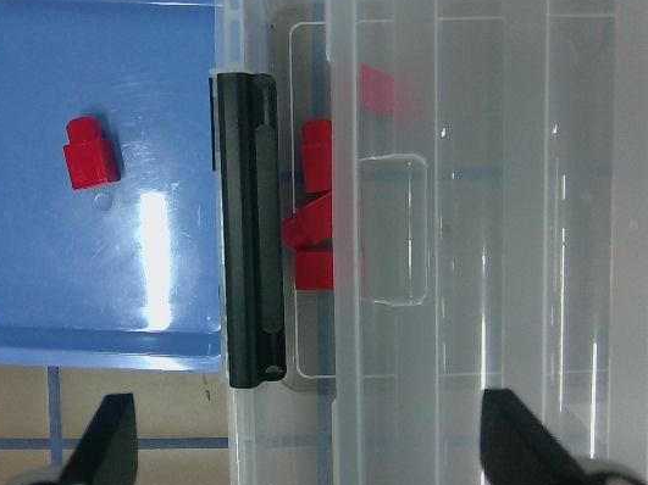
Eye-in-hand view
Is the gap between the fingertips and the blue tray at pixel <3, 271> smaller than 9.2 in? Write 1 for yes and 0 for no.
0

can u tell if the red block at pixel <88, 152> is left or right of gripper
left

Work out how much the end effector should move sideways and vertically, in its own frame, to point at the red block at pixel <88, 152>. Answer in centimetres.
left 15.7 cm, up 6.2 cm

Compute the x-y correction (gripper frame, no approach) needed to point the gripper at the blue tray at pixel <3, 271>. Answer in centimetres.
left 24.1 cm, down 4.2 cm

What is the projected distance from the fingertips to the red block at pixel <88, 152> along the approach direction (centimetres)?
31.5 cm

